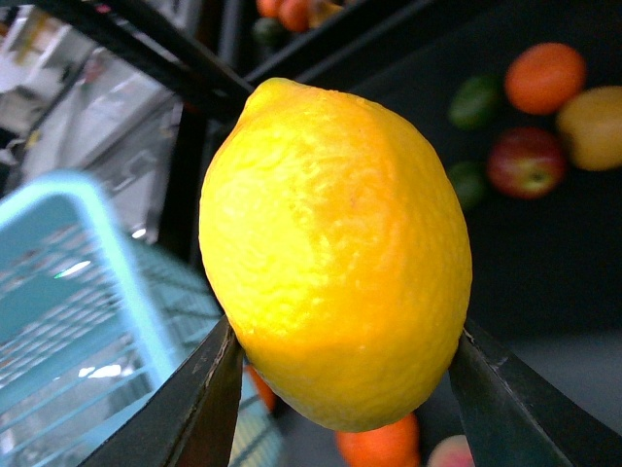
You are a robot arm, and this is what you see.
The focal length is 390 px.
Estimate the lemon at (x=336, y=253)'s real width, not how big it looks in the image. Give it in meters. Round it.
0.06
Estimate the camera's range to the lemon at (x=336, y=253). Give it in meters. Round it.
0.07
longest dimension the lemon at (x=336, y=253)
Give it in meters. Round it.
0.08
